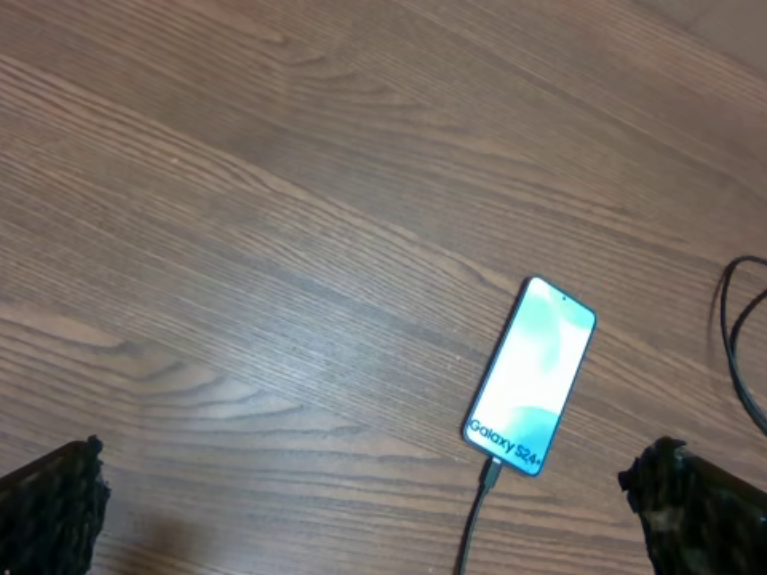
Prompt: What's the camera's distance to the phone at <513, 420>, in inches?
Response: About 16.7 in.

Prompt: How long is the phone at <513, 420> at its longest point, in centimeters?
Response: About 15.3 cm.

